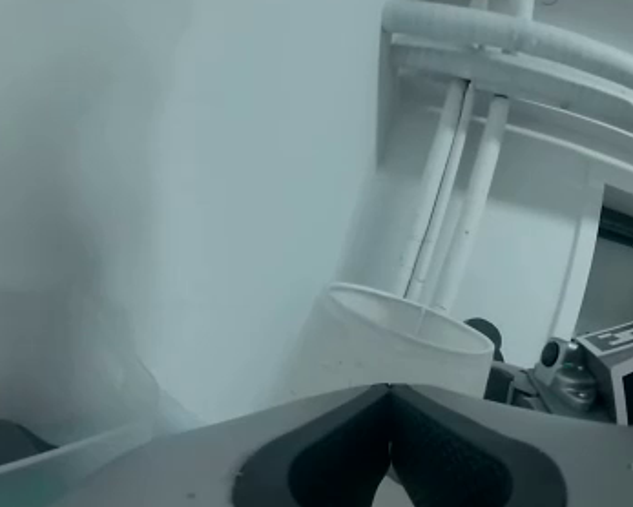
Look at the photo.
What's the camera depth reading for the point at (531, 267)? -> 1.003 m
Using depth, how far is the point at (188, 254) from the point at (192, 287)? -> 0.073 m
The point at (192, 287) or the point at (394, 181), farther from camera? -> the point at (394, 181)
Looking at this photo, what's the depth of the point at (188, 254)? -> 0.526 m
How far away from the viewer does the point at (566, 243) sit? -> 0.936 m
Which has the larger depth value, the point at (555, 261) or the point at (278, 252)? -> the point at (555, 261)
